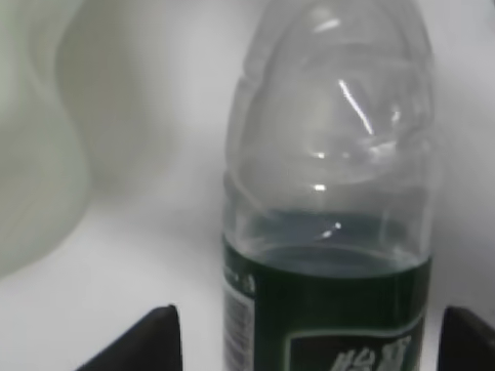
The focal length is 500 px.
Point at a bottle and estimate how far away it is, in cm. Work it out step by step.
Pixel: (330, 177)
Edge pixels: (224, 225), (430, 227)
Size in the image = √((430 - 224)² + (227 - 225)²) = 206 px
True size ≈ 7.1 cm
Distance from the camera = focal length · true size / size in the image = 500 · 7.1 / 206 = 17.2 cm
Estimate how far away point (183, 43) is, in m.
0.158
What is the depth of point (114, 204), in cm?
17.4
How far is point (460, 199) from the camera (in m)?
0.172
